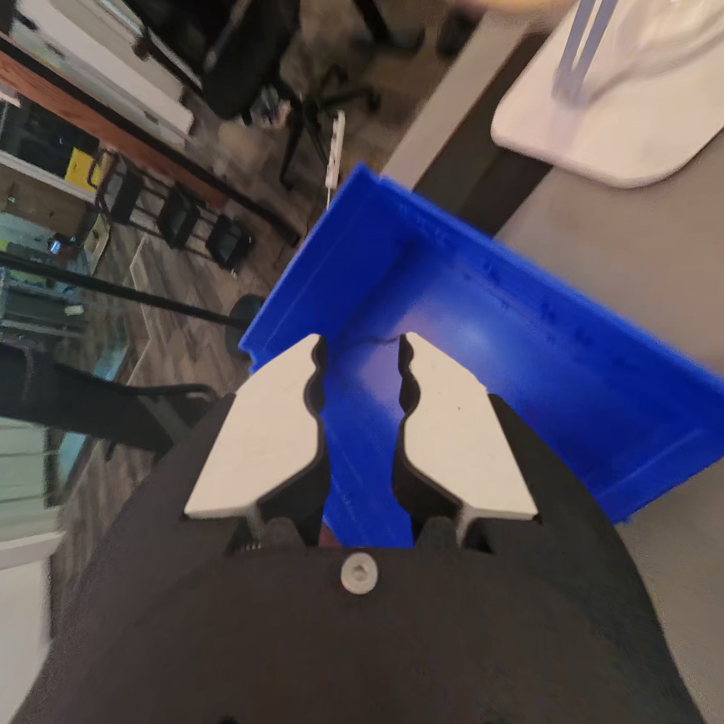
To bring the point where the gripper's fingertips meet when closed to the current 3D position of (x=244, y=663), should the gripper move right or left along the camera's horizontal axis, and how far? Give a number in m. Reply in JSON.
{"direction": "left", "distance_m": 0.016}

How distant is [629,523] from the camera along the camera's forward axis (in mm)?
196

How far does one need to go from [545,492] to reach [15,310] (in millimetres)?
4132

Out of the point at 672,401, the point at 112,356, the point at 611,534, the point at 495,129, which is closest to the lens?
the point at 611,534

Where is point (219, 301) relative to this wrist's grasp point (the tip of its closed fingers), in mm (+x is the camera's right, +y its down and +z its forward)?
(-980, -408, 1946)

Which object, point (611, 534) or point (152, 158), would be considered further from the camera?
point (152, 158)

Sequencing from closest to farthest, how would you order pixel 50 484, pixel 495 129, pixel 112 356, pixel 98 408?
pixel 495 129, pixel 98 408, pixel 112 356, pixel 50 484

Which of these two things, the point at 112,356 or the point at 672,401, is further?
the point at 112,356

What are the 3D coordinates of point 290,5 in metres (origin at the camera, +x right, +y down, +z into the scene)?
(-0.238, -1.188, 1.013)

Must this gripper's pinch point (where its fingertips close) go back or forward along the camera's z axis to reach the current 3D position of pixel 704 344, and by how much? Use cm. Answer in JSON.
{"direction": "forward", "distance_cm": 4.6}

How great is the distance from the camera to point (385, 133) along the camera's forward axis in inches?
55.50

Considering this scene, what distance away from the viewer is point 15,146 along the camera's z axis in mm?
3515

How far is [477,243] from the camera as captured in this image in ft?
0.609

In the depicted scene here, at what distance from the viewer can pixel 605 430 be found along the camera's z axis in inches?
8.25

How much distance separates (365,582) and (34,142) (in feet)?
19.493

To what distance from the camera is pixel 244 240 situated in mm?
1853

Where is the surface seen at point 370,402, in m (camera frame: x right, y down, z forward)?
(0.009, 0.044, 0.330)

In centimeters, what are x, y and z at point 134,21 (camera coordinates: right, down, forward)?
(-194.4, -290.8, 259.5)

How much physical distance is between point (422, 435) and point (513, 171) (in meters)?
0.306

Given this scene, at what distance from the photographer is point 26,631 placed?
302.3cm

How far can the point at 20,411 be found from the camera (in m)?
0.578

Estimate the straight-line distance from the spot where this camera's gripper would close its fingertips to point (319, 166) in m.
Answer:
1.868

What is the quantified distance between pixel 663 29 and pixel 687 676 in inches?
16.66

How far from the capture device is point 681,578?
0.588 ft

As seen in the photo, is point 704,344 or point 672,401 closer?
point 672,401

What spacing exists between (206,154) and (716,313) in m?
3.419

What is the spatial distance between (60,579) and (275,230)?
432.1 cm
